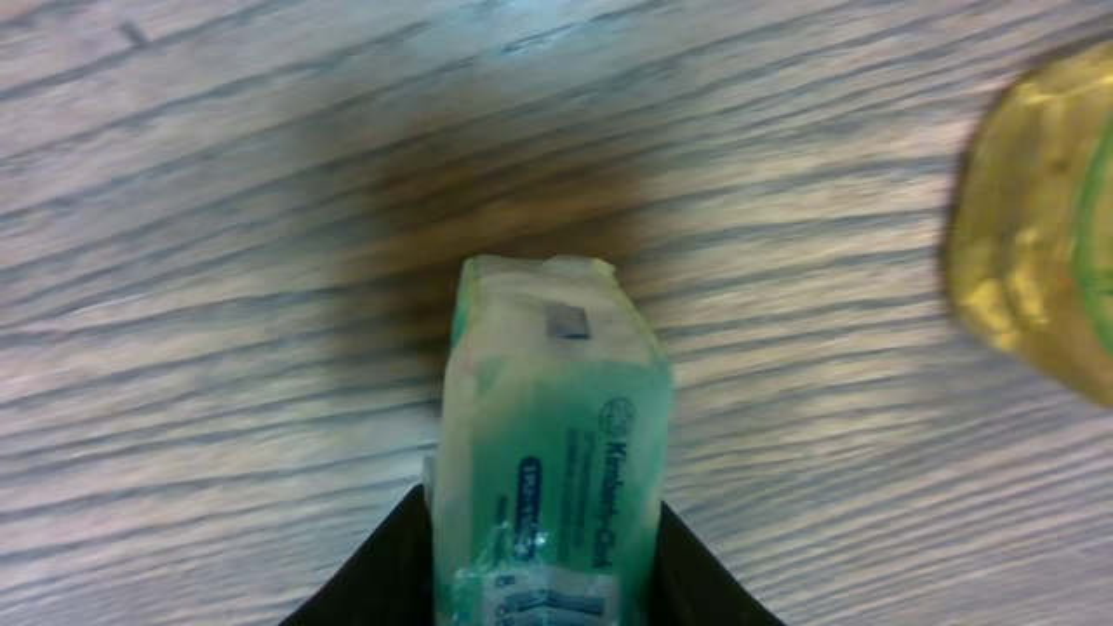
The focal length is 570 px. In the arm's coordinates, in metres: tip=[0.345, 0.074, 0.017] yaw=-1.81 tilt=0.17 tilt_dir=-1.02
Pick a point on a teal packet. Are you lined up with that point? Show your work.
Teal packet: pixel (559, 379)
Spot straight below the gripper: (537, 444)
Offset right in the image ≈ -0.002 m
Offset up in the image ≈ 0.035 m
Image right, in the arm's axes = (cos(yaw), sin(yaw)) = (cos(-1.81), sin(-1.81)) = (-0.237, -0.972)
Image up, in the arm's axes = (-sin(yaw), cos(yaw)) = (0.972, -0.237)
Move = offset right · image right + offset up · image up = -0.002 · (-0.237, -0.972) + 0.035 · (0.972, -0.237) = (0.034, -0.006) m
Goal = tip + move = (0.345, 0.074) + (0.034, -0.006) = (0.379, 0.068) m
Distance to move = √(0.034² + (-0.006)²) = 0.035 m
Lined up (within 0.02 m)? 0.035 ≥ 0.02, so no
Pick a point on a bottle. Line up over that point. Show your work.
Bottle: pixel (1030, 246)
Spot straight below the gripper: (537, 444)
Offset right in the image ≈ 0.082 m
Offset up in the image ≈ 0.045 m
Image right, in the arm's axes = (cos(yaw), sin(yaw)) = (cos(-1.81), sin(-1.81)) = (-0.237, -0.972)
Image up, in the arm's axes = (-sin(yaw), cos(yaw)) = (0.972, -0.237)
Move = offset right · image right + offset up · image up = 0.082 · (-0.237, -0.972) + 0.045 · (0.972, -0.237) = (0.024, -0.090) m
Goal = tip + move = (0.345, 0.074) + (0.024, -0.090) = (0.369, -0.016) m
Distance to move = √(0.024² + (-0.090)²) = 0.093 m
Lined up already (within 0.02 m)? 0.093 ≥ 0.02, so no
